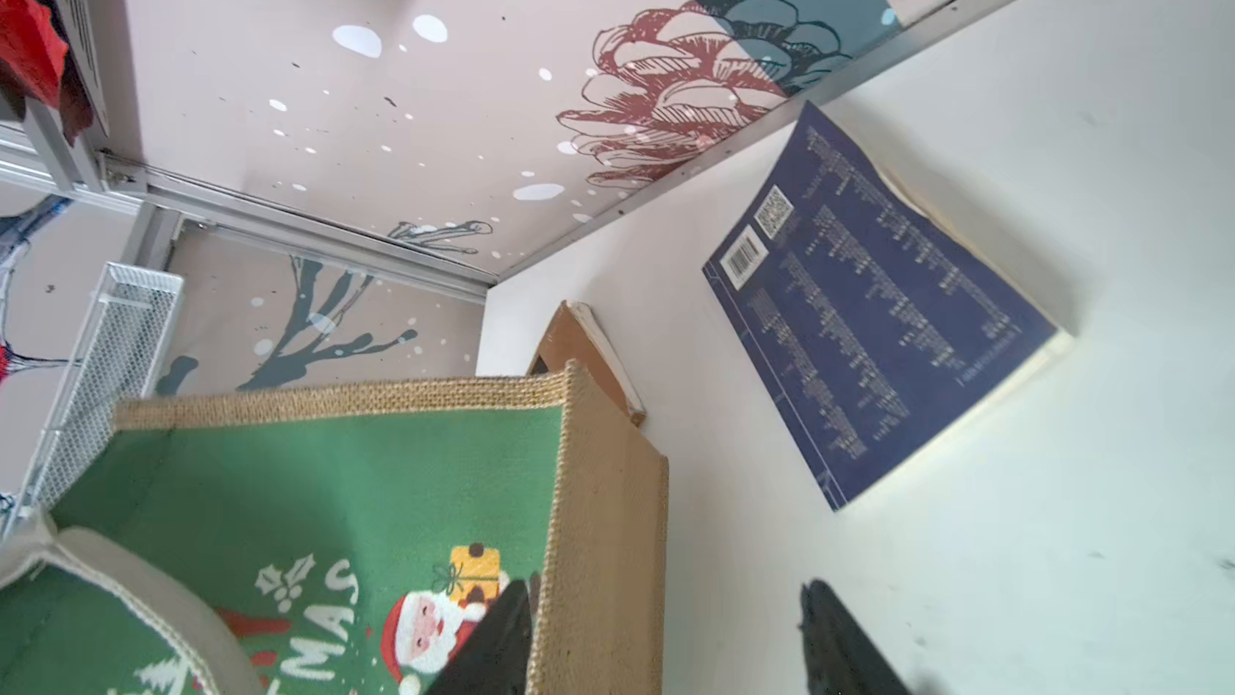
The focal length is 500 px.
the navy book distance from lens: 251 millimetres
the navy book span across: 125 millimetres
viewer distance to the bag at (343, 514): 216 millimetres
